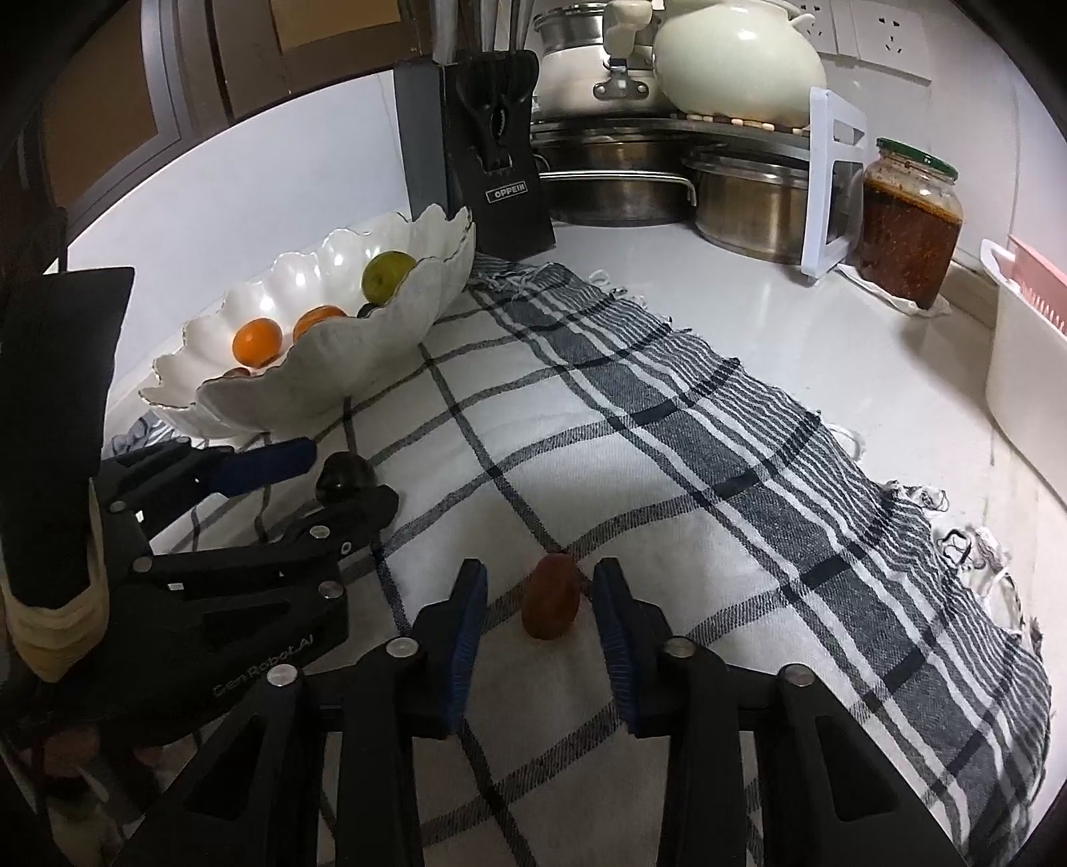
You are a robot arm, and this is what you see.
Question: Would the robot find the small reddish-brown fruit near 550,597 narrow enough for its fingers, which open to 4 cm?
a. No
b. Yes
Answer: b.

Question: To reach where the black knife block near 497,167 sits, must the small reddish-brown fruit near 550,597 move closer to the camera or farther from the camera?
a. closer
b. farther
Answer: b.

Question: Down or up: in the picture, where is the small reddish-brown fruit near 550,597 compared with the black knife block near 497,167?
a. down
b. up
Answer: a.

